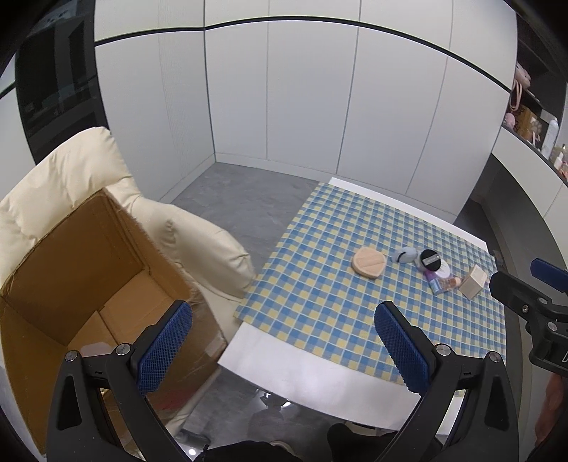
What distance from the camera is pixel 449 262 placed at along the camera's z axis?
403 millimetres

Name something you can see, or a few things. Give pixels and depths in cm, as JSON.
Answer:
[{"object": "chair", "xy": [199, 244], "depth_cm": 34.7}, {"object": "cardboard box", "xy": [106, 270], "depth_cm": 31.6}]

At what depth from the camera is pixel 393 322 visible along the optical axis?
0.084m

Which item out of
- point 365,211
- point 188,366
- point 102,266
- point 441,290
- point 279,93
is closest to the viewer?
point 188,366

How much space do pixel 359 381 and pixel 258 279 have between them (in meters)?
0.240

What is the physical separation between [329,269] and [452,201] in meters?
1.266

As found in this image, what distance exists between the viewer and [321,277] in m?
0.376

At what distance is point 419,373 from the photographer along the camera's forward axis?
0.187 ft

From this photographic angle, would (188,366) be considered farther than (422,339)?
Yes

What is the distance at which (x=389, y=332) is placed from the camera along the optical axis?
8.8 centimetres

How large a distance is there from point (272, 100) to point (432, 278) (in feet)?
3.919

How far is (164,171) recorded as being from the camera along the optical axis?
1.081 metres

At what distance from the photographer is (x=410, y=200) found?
1214 mm

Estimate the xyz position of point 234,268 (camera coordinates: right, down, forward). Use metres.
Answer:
(-0.078, 0.047, 0.344)

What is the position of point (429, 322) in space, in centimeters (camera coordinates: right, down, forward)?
(26.7, 15.0, 31.2)

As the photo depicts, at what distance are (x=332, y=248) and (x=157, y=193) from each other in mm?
1089

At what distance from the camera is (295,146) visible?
125.6 centimetres

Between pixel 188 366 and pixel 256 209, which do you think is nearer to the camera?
pixel 188 366
